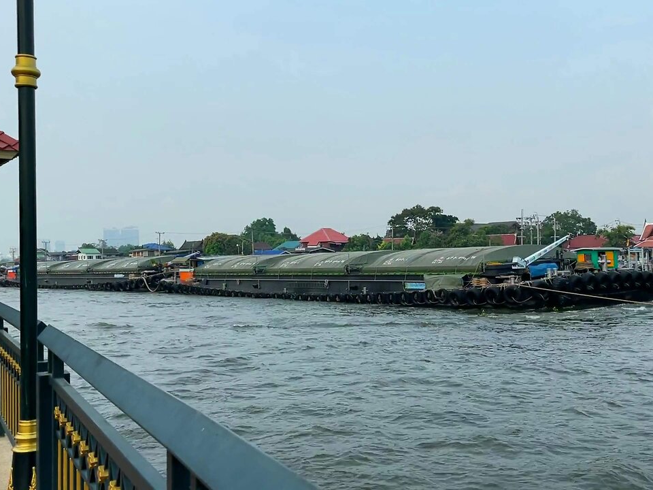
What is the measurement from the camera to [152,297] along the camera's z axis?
40.2 m

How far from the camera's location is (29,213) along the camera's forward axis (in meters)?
2.91

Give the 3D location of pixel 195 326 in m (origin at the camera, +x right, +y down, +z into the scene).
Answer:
(-4.24, 2.64, 21.83)

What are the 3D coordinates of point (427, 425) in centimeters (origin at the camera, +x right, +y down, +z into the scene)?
(129, 231, 851)

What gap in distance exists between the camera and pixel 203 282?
137 ft

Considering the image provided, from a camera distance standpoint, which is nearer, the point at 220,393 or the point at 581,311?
the point at 220,393

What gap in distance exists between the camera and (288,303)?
32.6 metres

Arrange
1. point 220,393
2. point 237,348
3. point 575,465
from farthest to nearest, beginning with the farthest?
point 237,348, point 220,393, point 575,465

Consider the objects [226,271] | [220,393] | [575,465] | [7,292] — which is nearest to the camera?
[575,465]

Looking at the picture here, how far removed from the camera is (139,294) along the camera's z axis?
146ft

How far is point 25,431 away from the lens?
10.1 feet

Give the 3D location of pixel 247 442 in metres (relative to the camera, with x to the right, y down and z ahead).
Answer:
(-0.14, 0.34, 1.17)

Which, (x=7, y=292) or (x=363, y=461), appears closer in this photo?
(x=363, y=461)

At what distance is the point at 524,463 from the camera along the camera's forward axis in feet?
23.1

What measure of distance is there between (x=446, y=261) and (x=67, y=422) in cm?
2659

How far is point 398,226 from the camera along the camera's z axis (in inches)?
3007

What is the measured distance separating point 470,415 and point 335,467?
2.63 meters

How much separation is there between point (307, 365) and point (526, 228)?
227 feet

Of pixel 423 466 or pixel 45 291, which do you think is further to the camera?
pixel 45 291

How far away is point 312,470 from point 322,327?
14.0 meters

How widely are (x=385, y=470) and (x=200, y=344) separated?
35.4 feet

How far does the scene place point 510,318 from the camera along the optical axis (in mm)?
21900

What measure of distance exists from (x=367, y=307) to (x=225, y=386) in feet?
58.6
